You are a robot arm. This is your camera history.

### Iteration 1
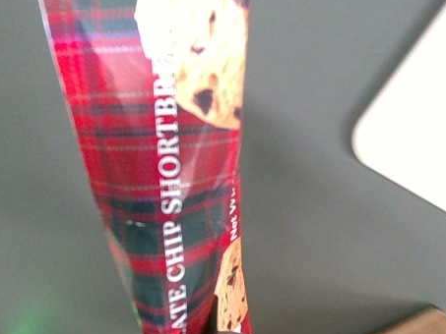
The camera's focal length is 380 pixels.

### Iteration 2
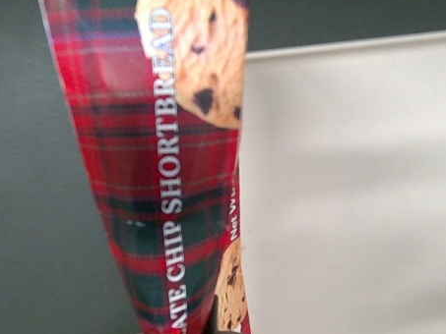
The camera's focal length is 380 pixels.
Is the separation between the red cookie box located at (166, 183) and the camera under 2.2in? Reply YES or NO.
NO
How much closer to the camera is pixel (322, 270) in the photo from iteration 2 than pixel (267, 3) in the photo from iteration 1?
2.2in
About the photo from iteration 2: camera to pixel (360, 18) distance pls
~9.8in
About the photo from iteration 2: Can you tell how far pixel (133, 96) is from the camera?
~3.2in
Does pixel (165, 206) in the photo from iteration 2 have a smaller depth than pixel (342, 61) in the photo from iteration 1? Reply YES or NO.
YES
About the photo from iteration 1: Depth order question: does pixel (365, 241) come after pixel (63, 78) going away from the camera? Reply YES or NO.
YES
